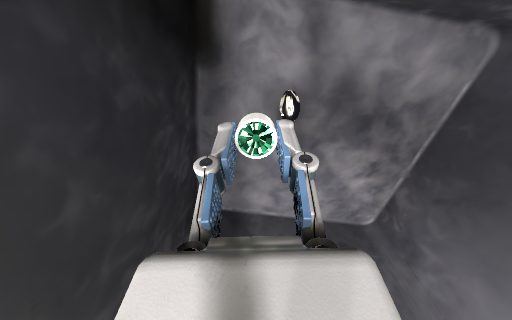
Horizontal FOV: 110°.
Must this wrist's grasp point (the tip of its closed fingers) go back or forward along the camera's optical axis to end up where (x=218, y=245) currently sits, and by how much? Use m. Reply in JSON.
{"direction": "back", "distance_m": 0.076}

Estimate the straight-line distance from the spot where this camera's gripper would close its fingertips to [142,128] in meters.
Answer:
0.100

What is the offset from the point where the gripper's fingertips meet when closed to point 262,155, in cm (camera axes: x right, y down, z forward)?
(0.5, 0.8, 0.4)

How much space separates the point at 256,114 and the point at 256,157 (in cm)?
3.3

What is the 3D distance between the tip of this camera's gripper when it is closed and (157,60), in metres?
0.118

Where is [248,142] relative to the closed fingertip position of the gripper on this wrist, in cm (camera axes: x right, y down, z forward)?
(-0.6, -0.2, 0.2)

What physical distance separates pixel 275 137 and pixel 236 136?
1.13 inches

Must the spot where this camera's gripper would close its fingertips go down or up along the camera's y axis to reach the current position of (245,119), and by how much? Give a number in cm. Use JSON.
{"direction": "up", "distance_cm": 1.8}

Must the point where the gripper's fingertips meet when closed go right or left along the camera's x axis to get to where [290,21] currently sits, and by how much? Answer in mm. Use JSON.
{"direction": "right", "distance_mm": 41}

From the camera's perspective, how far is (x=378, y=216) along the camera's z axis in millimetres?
375

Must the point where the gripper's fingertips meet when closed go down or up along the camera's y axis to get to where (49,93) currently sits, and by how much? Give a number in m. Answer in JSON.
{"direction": "up", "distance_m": 0.019}

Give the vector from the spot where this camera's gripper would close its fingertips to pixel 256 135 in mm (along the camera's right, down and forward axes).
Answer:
(0, -7, 1)

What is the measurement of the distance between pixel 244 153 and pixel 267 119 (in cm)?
3.1

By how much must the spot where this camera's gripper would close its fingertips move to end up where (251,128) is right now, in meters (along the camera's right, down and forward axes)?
(-0.004, -0.011, -0.004)

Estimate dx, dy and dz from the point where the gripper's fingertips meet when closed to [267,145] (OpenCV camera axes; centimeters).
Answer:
(0.8, 0.0, 0.1)

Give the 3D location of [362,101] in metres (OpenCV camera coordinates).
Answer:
(0.153, -0.084, 0.261)

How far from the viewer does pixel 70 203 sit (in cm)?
10.2

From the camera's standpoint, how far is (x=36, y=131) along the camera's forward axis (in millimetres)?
81

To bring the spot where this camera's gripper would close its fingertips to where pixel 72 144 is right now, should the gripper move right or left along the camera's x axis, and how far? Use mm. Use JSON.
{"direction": "left", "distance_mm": 99}

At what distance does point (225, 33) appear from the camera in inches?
8.66
